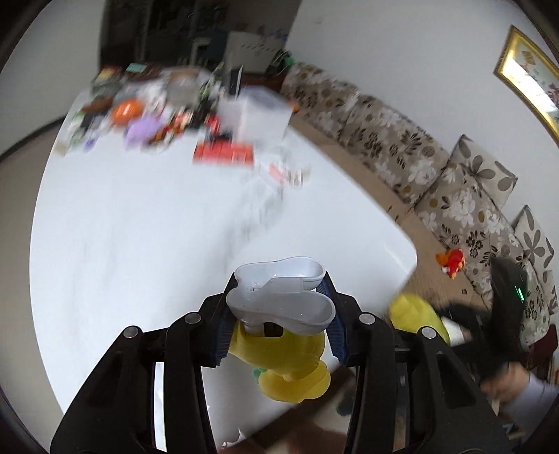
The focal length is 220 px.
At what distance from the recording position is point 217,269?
1.075 feet

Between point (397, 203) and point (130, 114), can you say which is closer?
point (130, 114)

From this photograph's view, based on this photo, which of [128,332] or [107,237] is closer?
[128,332]

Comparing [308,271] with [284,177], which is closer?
[308,271]

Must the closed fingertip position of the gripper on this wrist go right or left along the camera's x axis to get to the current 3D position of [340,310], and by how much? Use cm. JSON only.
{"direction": "right", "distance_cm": 2.6}

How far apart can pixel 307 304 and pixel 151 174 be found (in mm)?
451

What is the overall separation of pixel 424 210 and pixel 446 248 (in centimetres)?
29.7

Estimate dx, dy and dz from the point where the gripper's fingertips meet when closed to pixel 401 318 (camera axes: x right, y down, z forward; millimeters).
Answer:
(150, 79, 87)

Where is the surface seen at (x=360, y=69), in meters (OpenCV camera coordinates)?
(0.643, -1.272, 1.299)

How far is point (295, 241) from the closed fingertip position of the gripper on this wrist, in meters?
0.282

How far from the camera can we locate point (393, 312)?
22.8 cm

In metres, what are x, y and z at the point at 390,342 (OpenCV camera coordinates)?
(0.039, 0.041, 0.061)

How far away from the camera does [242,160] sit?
51.0 cm

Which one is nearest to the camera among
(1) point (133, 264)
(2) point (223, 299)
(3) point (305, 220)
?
(2) point (223, 299)

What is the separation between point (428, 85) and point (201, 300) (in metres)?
1.701

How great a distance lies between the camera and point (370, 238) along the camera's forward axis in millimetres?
486

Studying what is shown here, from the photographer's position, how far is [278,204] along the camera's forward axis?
458 millimetres

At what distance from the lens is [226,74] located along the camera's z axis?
504 mm

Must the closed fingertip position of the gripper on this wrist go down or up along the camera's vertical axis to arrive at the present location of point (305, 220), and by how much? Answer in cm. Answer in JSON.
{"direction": "up", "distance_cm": 4.9}

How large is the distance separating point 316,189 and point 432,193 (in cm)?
106.3

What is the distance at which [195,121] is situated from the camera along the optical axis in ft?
1.709

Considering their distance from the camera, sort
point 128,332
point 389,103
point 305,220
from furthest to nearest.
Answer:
point 389,103 → point 305,220 → point 128,332

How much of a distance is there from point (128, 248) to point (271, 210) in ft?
0.945

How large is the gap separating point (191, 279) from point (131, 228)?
14.8 cm

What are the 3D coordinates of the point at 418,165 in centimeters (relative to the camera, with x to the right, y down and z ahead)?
(89.5, -40.2, 114.7)

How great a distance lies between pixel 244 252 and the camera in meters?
0.362

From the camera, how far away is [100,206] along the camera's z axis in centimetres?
30.8
